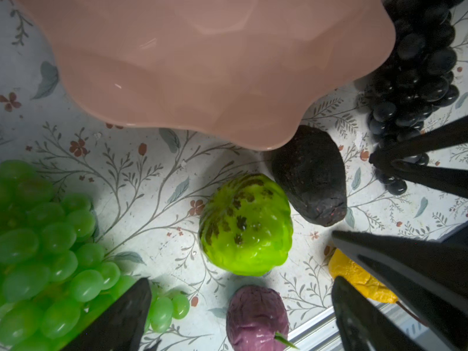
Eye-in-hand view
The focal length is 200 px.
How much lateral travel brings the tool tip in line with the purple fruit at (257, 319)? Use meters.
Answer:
right: 0.015 meters
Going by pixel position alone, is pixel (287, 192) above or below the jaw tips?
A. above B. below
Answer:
A
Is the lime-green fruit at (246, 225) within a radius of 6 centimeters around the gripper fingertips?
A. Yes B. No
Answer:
A
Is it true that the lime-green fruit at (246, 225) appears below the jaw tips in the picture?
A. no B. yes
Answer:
A
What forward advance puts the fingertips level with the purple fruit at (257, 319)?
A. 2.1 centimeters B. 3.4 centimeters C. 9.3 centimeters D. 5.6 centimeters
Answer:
B
